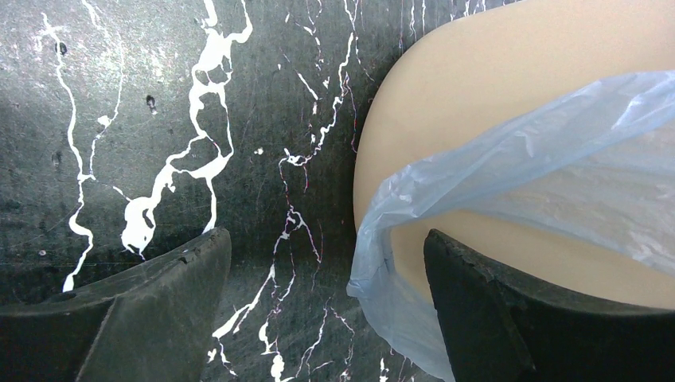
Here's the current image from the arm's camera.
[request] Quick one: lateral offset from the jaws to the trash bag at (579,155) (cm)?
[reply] Right by 8.5cm
